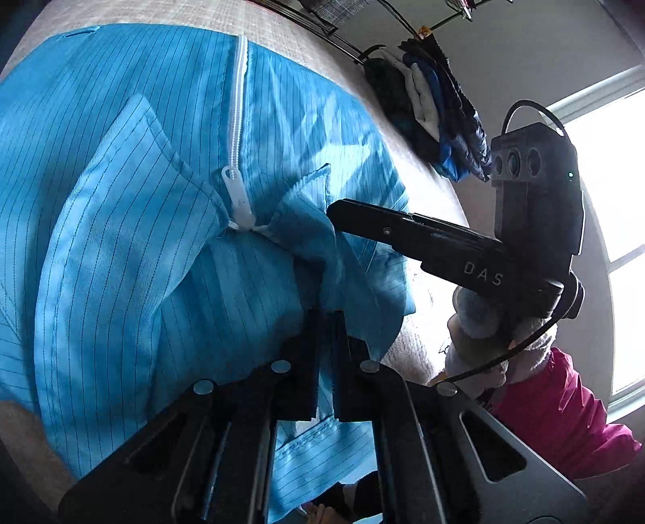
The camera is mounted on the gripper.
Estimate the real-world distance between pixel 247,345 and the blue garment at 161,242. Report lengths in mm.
The distance is about 52 millimeters.
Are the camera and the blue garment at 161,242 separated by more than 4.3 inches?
nope
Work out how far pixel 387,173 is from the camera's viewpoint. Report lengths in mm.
Its depth is about 215 millimeters.
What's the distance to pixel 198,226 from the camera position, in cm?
Maybe 8.2 centimeters.
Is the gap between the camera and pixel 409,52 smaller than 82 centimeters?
yep
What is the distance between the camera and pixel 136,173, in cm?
I'd say 6.3 centimeters.
